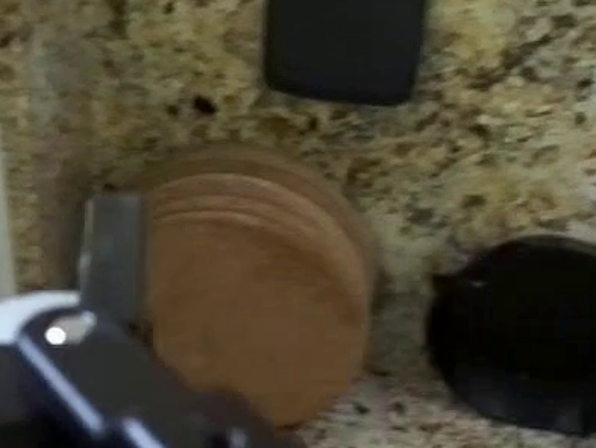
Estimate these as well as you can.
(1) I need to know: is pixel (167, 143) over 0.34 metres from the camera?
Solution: yes
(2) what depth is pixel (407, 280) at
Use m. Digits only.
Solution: 0.806
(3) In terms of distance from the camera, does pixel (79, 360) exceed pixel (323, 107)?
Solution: no
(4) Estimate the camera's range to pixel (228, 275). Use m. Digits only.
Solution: 0.728
